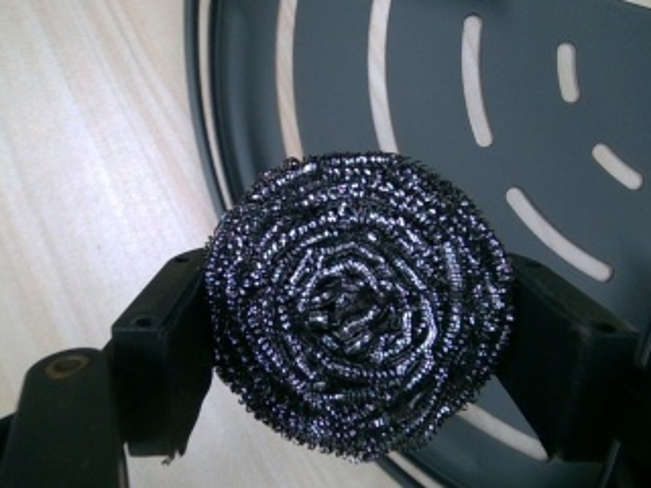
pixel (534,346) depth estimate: 0.08 metres
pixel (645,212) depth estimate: 0.19 metres
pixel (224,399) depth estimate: 0.20 metres
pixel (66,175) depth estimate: 0.19 metres
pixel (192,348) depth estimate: 0.08 metres
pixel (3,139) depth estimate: 0.19 metres
